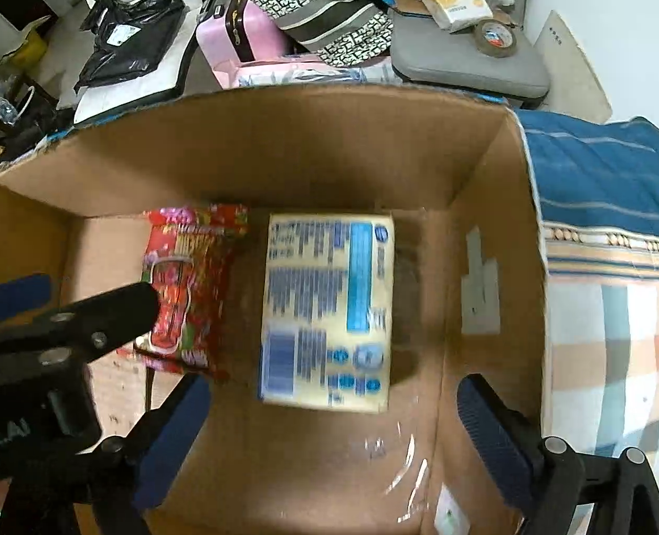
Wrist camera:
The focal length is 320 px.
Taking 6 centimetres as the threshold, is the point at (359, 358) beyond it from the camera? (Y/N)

Y

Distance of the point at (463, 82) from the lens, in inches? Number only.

21.2

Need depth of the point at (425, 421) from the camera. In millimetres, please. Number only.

169

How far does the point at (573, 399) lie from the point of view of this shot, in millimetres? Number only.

150

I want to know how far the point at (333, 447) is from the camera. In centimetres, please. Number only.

17.5

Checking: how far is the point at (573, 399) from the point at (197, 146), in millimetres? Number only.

253

